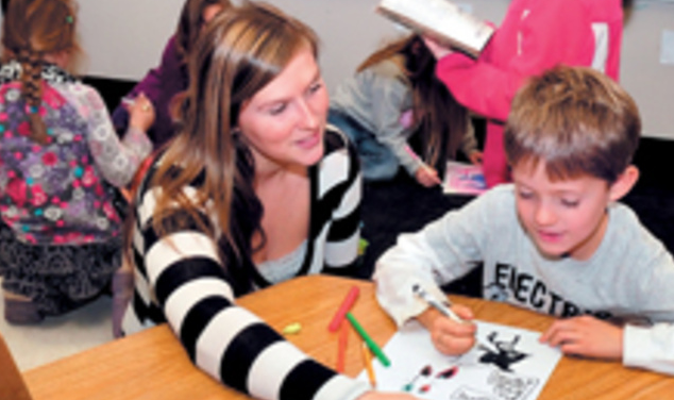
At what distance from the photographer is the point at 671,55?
3256 mm

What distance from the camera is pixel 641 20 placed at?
3246 mm

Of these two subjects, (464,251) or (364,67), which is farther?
(364,67)

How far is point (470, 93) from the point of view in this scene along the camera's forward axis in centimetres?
236

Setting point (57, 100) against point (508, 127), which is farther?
point (57, 100)

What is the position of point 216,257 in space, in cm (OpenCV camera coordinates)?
(-17, 8, 123)

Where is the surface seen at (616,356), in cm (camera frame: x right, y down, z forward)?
(37, 21, 113)

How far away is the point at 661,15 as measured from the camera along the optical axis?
10.6 feet

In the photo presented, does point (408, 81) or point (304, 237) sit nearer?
point (304, 237)

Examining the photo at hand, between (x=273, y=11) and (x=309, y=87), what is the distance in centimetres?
15

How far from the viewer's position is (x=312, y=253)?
5.28ft

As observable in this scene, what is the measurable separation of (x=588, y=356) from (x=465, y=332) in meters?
0.17

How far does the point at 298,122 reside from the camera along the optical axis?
4.47ft

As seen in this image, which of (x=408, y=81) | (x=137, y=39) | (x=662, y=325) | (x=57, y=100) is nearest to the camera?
(x=662, y=325)

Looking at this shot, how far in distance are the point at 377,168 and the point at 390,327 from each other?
2.12 metres

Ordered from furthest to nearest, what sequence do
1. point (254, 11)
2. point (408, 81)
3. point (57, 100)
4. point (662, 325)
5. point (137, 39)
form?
point (137, 39) > point (408, 81) > point (57, 100) > point (254, 11) > point (662, 325)

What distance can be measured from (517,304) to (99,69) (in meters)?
3.56

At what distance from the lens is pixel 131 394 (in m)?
1.09

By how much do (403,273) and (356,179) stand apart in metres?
0.36

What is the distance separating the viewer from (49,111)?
7.62 ft

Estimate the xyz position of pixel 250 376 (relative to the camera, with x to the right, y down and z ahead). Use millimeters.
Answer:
(-108, 219, 1062)

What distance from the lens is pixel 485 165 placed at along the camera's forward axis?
2.79 meters

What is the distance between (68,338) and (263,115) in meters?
1.35
